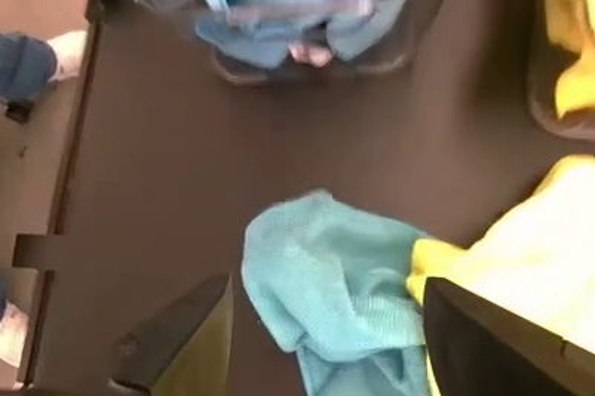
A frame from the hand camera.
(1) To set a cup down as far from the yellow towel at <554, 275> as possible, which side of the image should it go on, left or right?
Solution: Left
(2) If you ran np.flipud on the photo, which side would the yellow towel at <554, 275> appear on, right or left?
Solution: Right
